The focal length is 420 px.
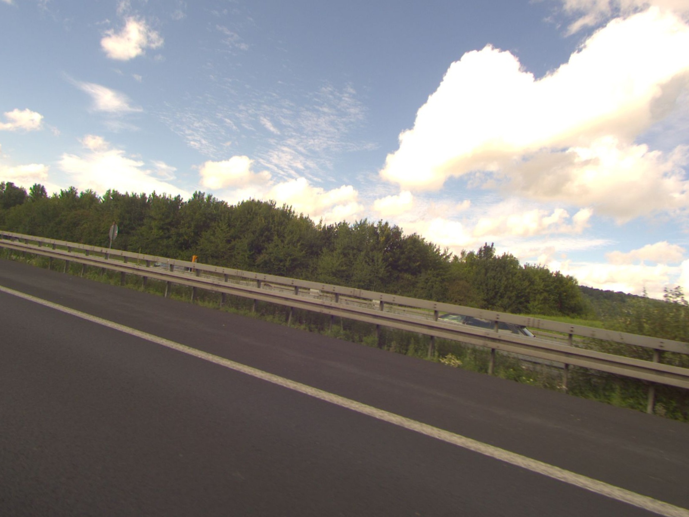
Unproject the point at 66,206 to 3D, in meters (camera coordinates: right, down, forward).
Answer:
(-50.43, -9.08, 77.08)

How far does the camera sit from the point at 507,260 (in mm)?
62488

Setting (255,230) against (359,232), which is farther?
(255,230)

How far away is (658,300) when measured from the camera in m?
7.70

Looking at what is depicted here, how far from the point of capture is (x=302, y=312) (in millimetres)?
12145

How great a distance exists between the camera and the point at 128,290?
43.1ft

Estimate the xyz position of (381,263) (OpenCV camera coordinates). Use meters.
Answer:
(4.98, 0.66, 56.66)

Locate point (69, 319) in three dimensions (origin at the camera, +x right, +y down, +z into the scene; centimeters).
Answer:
(-493, 104, 755)

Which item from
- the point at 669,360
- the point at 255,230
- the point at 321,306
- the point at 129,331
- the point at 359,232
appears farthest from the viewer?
the point at 255,230

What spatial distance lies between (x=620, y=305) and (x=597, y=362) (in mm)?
1186

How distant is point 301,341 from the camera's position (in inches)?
331

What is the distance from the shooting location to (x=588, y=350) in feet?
24.7

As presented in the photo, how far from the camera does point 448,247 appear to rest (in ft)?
195

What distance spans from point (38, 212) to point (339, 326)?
3321 inches

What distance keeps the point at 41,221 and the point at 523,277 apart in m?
80.4

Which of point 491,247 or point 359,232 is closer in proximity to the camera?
point 359,232

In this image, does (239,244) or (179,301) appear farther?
(239,244)

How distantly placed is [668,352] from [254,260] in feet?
189

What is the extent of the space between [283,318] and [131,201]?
2716 inches

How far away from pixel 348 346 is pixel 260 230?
2169 inches

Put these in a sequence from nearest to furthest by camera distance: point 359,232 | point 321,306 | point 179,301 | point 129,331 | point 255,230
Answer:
point 129,331 < point 321,306 < point 179,301 < point 359,232 < point 255,230

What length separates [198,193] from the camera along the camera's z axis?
75.5 m

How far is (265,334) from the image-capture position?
8722 millimetres
